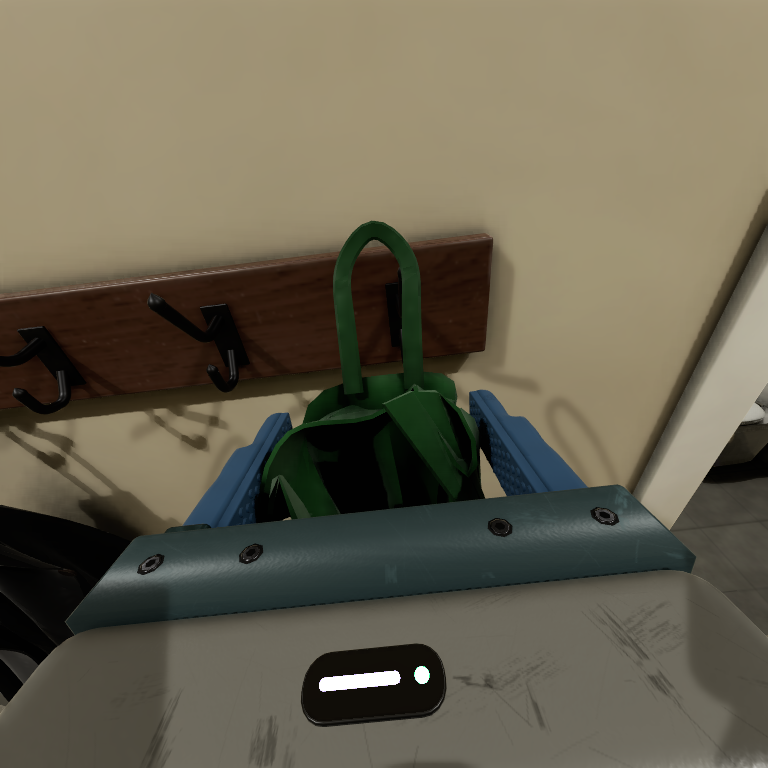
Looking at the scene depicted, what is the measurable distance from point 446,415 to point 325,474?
0.07 meters

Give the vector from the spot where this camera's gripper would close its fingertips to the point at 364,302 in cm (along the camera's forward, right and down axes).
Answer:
(11.0, -1.4, -8.5)

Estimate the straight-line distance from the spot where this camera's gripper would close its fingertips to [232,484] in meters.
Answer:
0.07

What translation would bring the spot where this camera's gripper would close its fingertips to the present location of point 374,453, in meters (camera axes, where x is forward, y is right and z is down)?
(-0.009, -0.003, 0.015)

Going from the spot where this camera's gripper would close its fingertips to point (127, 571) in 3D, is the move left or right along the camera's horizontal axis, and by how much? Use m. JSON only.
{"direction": "left", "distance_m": 0.050}

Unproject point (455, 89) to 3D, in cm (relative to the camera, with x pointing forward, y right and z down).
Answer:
(21.5, 4.6, -19.1)

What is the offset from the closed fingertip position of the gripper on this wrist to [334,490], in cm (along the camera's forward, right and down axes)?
(0.6, -2.4, 3.7)

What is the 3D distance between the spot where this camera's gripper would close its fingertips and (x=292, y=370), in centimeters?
16.7

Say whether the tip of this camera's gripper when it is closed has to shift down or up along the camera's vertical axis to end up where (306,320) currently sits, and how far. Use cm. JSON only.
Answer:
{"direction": "up", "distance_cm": 7.1}

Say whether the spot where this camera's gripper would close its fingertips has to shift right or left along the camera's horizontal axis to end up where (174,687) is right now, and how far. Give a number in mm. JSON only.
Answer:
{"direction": "left", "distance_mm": 28}

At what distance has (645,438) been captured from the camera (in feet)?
1.34

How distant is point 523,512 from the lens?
0.226 ft

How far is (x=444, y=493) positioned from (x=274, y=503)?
0.299 feet

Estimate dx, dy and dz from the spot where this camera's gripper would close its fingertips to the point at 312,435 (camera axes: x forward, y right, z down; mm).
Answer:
(-12, -31, 6)

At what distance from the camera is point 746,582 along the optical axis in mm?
1502

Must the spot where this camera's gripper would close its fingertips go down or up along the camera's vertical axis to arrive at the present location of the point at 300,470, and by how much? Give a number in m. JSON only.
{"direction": "down", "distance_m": 0.018}

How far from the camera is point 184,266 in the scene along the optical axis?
0.27m

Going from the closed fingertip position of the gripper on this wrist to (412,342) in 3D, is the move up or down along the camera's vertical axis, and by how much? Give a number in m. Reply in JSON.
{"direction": "up", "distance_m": 0.035}

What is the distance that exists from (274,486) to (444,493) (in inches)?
3.80

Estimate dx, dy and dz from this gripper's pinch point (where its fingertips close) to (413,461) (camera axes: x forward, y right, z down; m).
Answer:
(-0.012, 0.015, 0.018)
